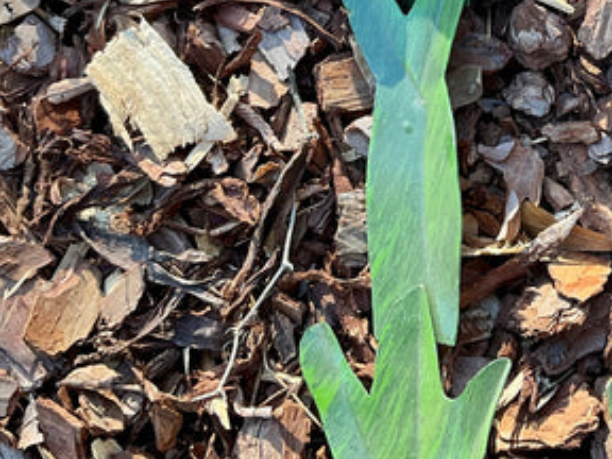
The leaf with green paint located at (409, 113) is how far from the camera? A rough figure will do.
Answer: About 68 centimeters.
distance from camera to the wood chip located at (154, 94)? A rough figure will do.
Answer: Around 70 centimeters.
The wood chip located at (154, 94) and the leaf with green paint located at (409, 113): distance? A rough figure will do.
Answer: Best guess: 8 centimeters.
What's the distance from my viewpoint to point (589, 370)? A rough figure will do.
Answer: Estimated at 68 centimeters.
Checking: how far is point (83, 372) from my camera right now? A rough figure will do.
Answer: About 69 centimeters from the camera.
